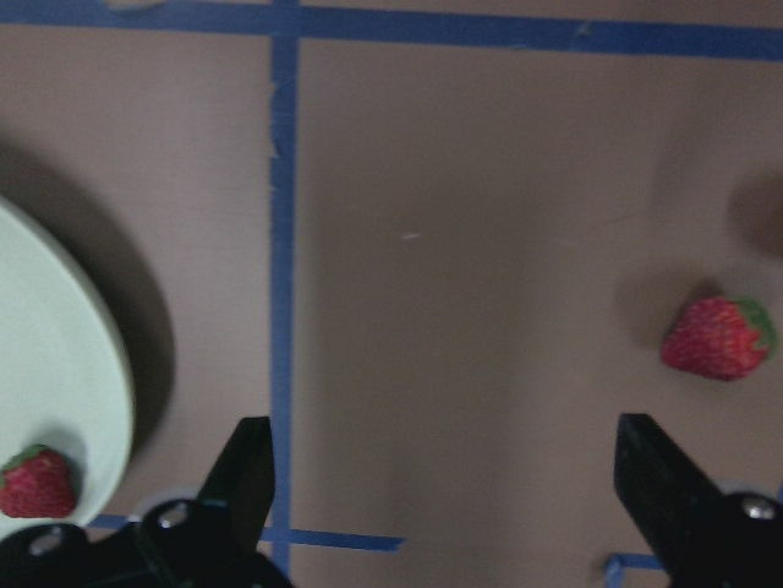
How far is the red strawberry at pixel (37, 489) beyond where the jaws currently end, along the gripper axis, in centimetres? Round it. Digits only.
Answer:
7
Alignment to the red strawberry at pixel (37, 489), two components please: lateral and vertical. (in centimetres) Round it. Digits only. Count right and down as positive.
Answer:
(-17, +6)
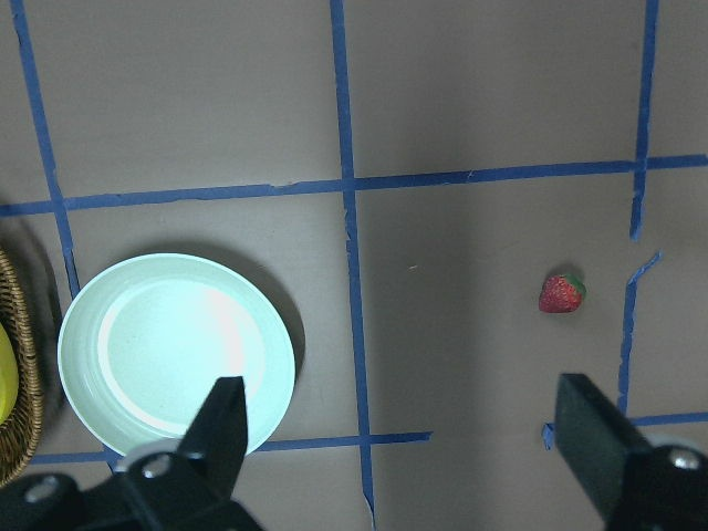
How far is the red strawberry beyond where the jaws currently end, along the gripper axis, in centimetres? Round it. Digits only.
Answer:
26
